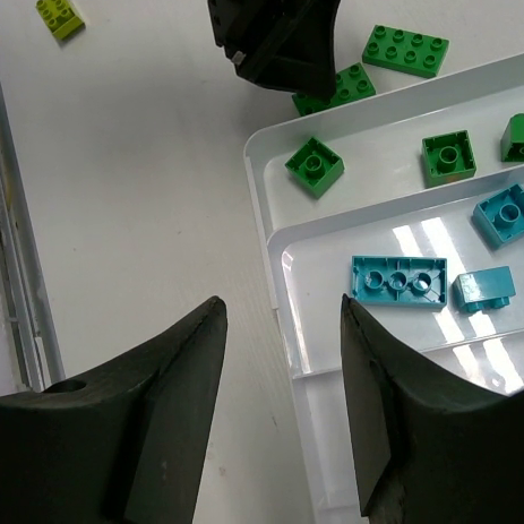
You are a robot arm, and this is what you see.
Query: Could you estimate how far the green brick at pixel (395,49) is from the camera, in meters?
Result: approximately 0.357 meters
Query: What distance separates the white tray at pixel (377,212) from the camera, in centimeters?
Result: approximately 32.4 centimeters
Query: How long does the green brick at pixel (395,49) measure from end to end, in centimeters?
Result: approximately 6.3 centimeters
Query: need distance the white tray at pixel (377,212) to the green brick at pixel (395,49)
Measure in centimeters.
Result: approximately 14.2 centimeters
